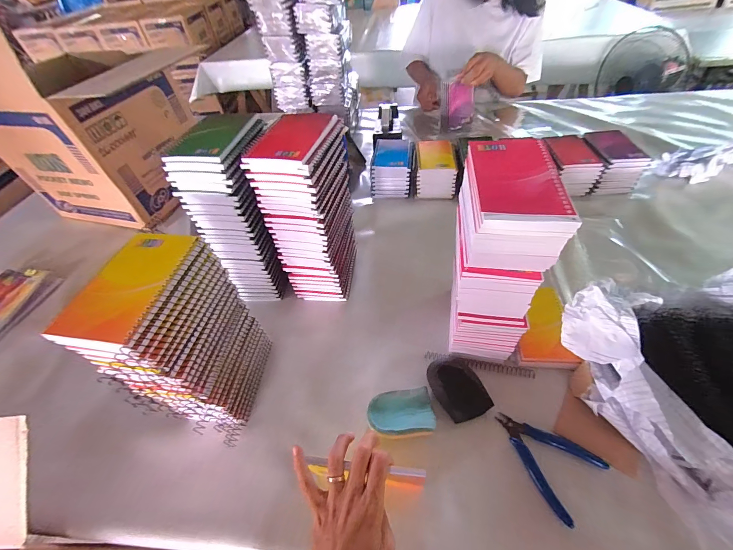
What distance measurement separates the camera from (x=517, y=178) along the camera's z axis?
1.013ft

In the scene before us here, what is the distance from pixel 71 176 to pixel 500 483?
0.90m

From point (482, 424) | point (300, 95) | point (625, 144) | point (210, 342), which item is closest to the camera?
point (210, 342)

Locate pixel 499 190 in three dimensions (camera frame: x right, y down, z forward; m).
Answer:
(0.127, -0.081, 0.298)

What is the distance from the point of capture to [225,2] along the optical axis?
178.5cm

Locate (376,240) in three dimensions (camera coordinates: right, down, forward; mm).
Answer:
(21, -73, 661)

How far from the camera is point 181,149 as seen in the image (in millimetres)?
419

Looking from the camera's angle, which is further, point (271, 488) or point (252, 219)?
point (252, 219)

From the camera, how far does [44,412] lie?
1.511 feet

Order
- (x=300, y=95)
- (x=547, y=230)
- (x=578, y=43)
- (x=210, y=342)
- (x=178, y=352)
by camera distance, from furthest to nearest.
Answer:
(x=578, y=43)
(x=300, y=95)
(x=210, y=342)
(x=178, y=352)
(x=547, y=230)

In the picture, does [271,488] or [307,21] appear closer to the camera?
[271,488]

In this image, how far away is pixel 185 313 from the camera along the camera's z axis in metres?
0.32

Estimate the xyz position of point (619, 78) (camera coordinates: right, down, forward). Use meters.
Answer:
(1.072, -0.833, 1.330)

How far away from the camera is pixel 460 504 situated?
14.08 inches

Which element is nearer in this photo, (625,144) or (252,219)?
(252,219)

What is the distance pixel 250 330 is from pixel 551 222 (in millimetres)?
393

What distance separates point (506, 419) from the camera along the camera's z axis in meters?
0.42

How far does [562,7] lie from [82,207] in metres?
2.51

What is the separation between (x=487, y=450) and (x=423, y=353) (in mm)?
152

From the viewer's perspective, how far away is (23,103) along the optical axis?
608 mm

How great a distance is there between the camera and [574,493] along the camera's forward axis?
0.35 metres

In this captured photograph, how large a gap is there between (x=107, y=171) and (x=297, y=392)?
56.6 cm

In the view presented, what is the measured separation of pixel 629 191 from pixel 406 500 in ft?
2.57
